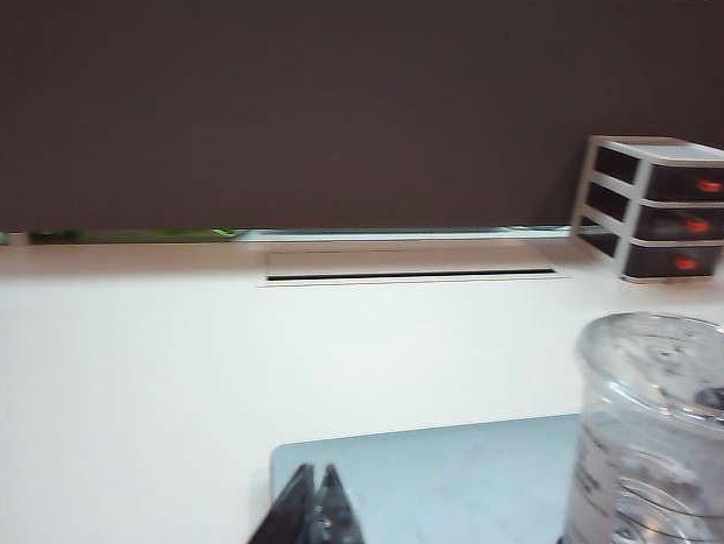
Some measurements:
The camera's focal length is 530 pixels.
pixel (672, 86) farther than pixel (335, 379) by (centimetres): 29
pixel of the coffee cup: (654, 442)
